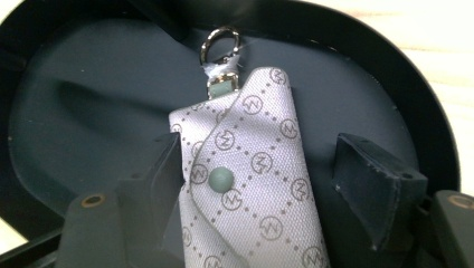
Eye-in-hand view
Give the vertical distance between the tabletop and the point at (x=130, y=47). 0 millimetres
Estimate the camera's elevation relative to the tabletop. 120 millimetres
